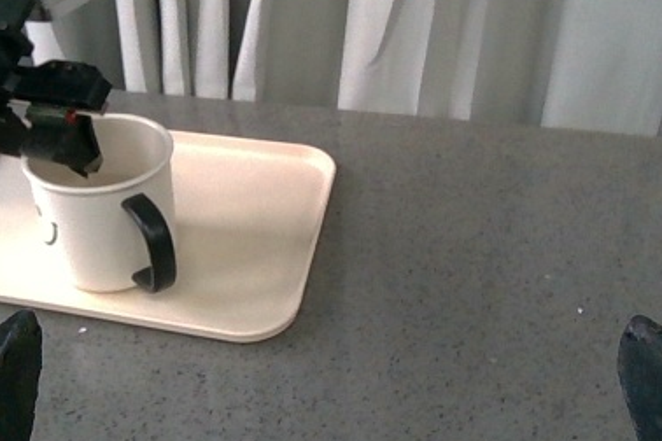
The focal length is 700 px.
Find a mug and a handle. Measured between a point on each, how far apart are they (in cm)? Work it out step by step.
Mug: at (107, 221), depth: about 41.3 cm
Handle: at (154, 279), depth: about 41.8 cm
Offset across the image: about 4.4 cm
Depth offset = 41.8 - 41.3 = 0.5 cm
Distance = sqrt(offset across the image^2 + depth offset^2) = sqrt(4.4^2 + 0.5^2) = 4.4 cm
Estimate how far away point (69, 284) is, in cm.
46.3
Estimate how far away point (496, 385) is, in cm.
39.2
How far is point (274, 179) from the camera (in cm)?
57.2
